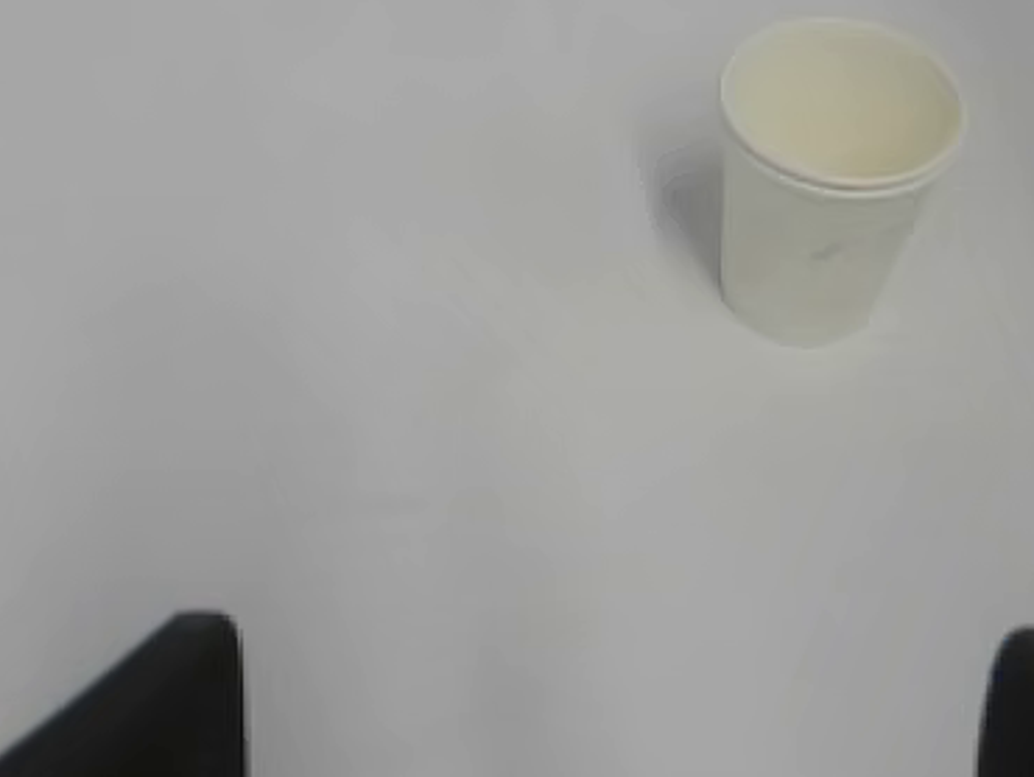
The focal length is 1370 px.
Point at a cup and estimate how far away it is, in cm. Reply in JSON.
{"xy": [845, 115], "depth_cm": 42.4}
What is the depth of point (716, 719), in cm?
36.3
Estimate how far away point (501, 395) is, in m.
0.428
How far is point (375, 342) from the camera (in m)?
0.439
